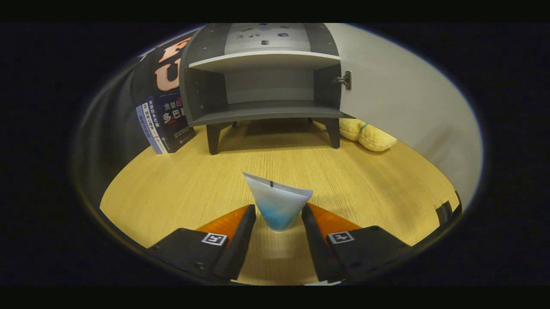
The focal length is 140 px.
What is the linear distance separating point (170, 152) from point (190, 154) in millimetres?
100

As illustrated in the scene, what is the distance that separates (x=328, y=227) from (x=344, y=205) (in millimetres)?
105

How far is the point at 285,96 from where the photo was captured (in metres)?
0.411

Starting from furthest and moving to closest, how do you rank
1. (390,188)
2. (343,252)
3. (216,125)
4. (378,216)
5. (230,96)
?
1. (230,96)
2. (216,125)
3. (390,188)
4. (378,216)
5. (343,252)

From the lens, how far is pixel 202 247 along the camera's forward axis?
57 millimetres

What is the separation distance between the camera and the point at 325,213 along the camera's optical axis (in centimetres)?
11.4

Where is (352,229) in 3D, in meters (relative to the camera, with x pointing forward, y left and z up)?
(0.085, -0.057, -0.061)

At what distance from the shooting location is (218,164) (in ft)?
0.882

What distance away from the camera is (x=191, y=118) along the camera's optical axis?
0.239 metres

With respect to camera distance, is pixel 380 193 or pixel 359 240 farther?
pixel 380 193

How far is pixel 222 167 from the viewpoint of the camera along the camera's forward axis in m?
0.261

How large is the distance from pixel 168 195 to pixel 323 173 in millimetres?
293

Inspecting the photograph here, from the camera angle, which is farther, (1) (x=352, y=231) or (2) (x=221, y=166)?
(2) (x=221, y=166)

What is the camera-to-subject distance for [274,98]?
41.2 cm

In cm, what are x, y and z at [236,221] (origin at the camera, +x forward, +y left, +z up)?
(10.6, 3.7, -6.1)

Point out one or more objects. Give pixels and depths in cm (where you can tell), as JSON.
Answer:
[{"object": "grey cabinet", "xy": [262, 112]}, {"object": "wooden table", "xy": [172, 189], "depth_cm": 20.7}, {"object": "yellow plush toy", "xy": [369, 135]}]

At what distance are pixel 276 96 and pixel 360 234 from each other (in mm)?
452

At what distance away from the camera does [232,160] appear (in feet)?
0.920
